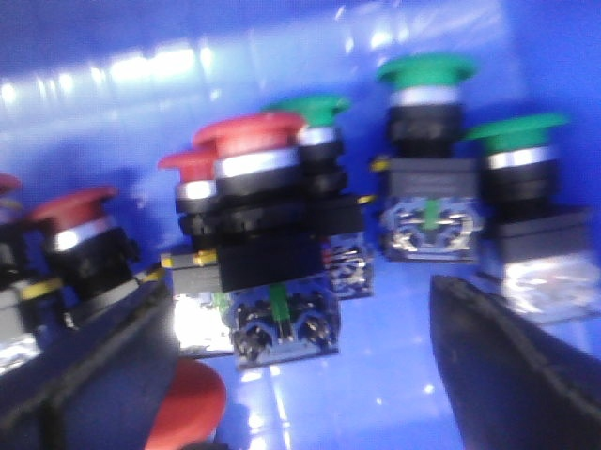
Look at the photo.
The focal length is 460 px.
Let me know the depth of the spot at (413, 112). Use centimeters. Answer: 17.2 centimeters
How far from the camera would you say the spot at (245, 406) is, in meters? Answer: 0.194 meters
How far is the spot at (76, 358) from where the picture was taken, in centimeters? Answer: 7.2 centimeters
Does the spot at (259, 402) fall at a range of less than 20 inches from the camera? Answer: Yep
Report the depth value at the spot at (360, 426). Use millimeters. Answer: 196 millimeters
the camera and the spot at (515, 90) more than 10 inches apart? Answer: Nope
